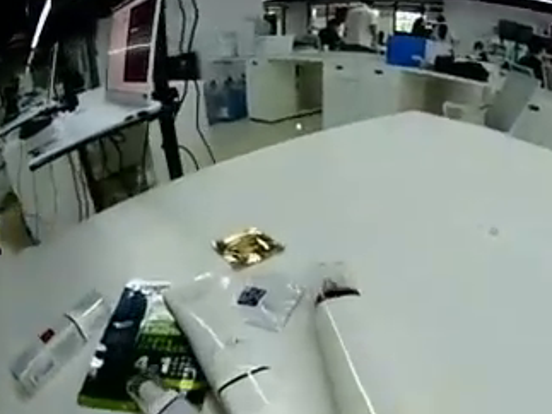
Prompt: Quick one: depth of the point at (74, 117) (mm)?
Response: around 745 mm

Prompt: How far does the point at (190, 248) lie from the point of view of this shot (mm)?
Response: around 437 mm

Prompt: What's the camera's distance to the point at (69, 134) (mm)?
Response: around 603 mm

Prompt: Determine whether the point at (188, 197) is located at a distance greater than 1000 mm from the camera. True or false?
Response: false

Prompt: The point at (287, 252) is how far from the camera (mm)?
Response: around 407 mm

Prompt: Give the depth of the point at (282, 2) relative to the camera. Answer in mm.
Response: around 5306 mm

